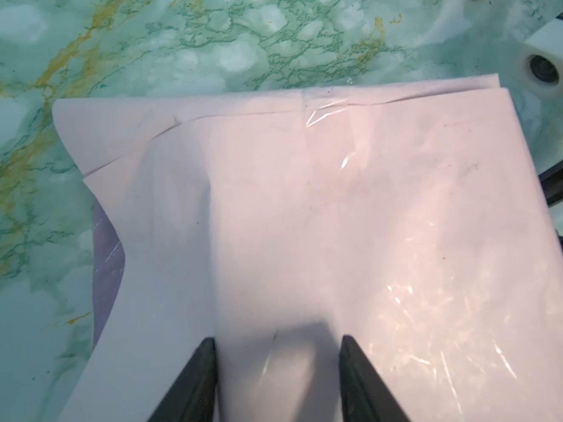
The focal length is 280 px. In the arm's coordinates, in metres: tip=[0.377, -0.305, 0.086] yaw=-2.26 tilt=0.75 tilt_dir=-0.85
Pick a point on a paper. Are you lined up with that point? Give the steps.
Paper: at (314, 215)
Where the gripper would land if it went straight down: (273, 351)
Error right in the picture ≈ 0.015 m
Error up in the picture ≈ 0.042 m
Picture right, in the arm's axes = (cos(yaw), sin(yaw)) = (cos(-2.26), sin(-2.26)) = (-0.636, -0.772)
Picture up, in the arm's axes = (-sin(yaw), cos(yaw)) = (0.772, -0.636)
Move = error right * picture right + error up * picture up = 0.015 * (-0.636, -0.772) + 0.042 * (0.772, -0.636) = (0.023, -0.038) m
Target = tip + move = (0.377, -0.305) + (0.023, -0.038) = (0.400, -0.343) m
Distance to move = sqrt(0.023^2 + (-0.038)^2) = 0.044 m
Lined up (within 0.02 m)? 0.044 >= 0.02, so no
